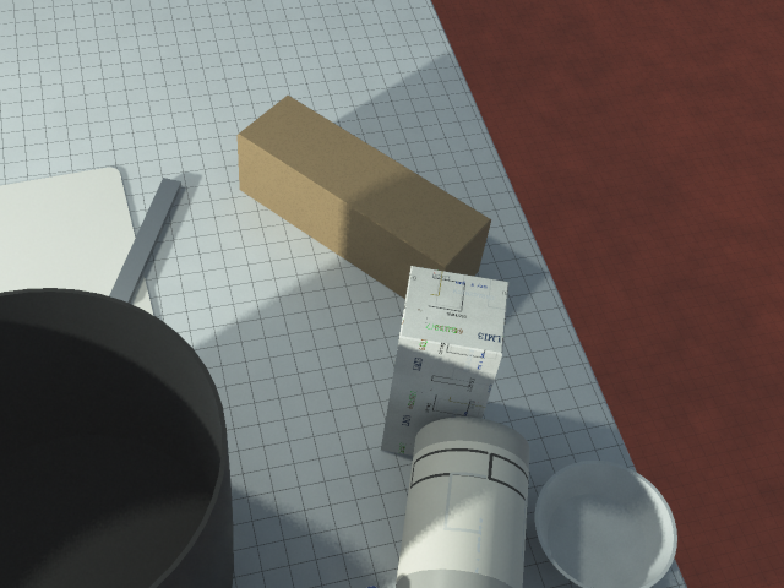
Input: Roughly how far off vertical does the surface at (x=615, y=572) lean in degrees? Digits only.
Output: 90
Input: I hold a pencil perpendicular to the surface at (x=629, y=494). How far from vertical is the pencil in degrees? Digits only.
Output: 65
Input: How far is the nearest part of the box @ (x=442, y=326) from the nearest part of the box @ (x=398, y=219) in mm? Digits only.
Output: 56
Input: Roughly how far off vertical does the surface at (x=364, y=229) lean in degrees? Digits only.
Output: 0
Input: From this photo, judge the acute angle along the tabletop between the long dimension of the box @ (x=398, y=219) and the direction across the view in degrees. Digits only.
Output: 37
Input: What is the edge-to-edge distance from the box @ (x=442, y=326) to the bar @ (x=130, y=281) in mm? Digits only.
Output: 179
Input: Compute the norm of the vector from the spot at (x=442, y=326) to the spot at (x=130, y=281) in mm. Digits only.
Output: 247
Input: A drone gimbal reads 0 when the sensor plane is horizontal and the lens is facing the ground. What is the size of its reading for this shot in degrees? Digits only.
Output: 37
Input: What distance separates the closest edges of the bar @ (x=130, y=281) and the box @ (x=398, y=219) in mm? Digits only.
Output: 41
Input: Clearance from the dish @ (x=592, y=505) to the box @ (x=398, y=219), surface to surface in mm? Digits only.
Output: 139
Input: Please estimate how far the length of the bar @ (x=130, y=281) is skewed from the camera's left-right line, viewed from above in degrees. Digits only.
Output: 79
